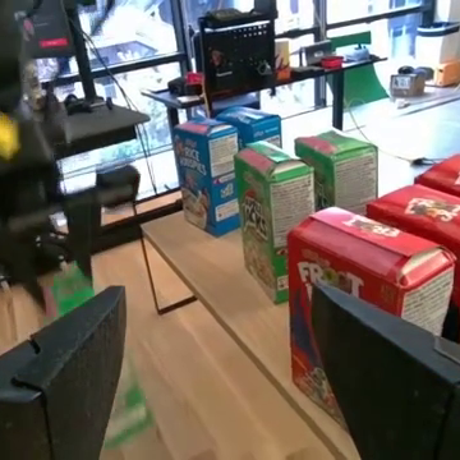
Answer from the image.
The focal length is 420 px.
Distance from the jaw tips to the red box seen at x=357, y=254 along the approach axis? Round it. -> 9 centimeters forward.
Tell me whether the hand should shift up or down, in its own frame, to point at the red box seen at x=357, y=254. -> Down.
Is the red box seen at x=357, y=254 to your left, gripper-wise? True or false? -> false
